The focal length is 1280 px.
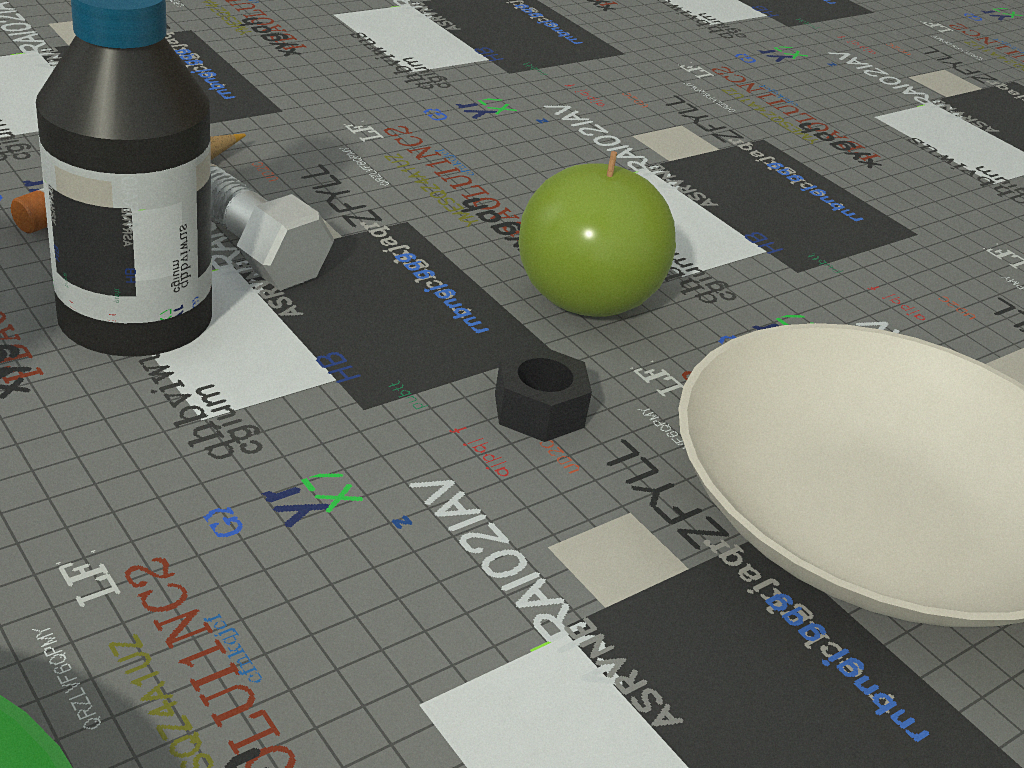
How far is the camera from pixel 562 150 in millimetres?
657

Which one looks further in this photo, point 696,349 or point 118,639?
point 696,349

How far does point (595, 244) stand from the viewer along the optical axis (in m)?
0.495

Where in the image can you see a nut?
[540,406]

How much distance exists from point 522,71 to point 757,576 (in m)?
0.400

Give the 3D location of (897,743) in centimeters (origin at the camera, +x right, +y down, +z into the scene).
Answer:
(11.3, 10.5, 37.3)

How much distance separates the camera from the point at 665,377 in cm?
50.7

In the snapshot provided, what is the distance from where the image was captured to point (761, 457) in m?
0.465

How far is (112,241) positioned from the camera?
0.443 m

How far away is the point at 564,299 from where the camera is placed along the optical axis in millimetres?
513

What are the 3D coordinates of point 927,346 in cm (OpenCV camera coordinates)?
(16.0, -1.4, 49.1)

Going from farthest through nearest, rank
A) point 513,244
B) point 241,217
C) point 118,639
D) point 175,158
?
point 513,244 > point 241,217 > point 175,158 > point 118,639

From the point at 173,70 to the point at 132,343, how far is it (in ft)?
0.334

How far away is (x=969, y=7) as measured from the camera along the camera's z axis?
36.66 inches

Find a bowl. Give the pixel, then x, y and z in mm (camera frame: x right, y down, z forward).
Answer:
(868, 467), at (131, 31, 470)

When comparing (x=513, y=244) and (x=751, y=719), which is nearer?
(x=751, y=719)

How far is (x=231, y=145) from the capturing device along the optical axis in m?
0.600

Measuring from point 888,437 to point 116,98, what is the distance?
0.993 feet

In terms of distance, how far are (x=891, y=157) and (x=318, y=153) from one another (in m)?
0.314
